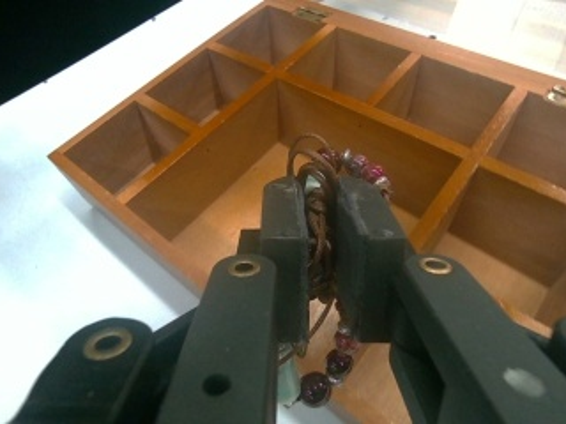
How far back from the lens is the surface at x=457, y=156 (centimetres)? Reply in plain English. Along the camera's viewing axis, the surface at x=457, y=156 is 18.3 cm out.
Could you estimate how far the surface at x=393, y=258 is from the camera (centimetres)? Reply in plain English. The surface at x=393, y=258 has a depth from the camera of 7.8 cm.
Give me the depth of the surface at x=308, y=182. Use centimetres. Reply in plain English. From where the picture was taken, the surface at x=308, y=182 is about 11.8 cm away.
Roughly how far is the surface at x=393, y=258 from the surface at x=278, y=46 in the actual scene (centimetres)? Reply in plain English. From the surface at x=393, y=258 to the surface at x=278, y=46 it is 26.5 cm.
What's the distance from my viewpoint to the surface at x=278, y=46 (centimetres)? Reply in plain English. Along the camera's viewing axis, the surface at x=278, y=46 is 30.2 cm out.
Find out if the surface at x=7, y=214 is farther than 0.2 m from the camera yes
